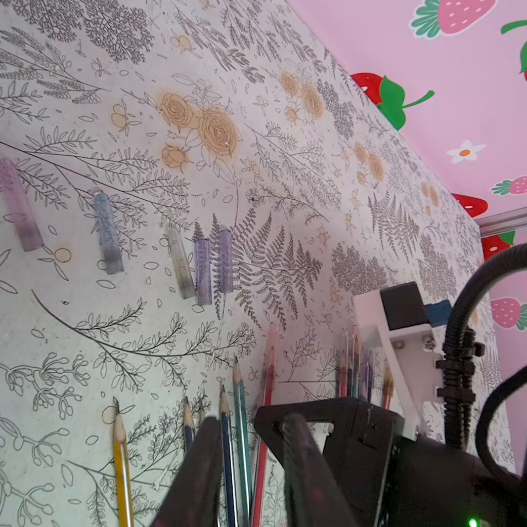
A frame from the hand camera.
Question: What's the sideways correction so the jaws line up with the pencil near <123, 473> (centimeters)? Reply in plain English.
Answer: Should be 7.4 centimeters left.

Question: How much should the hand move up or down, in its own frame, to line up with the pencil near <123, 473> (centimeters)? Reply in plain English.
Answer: You'd move 10.5 centimeters down.

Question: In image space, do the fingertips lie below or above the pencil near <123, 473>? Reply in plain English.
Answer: The fingertips appear above the pencil near <123, 473> in the camera image.

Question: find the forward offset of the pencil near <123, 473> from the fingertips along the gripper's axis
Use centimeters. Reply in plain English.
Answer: Still 4.9 centimeters.

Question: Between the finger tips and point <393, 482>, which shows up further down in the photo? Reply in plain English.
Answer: In the photo, point <393, 482> appears further down.

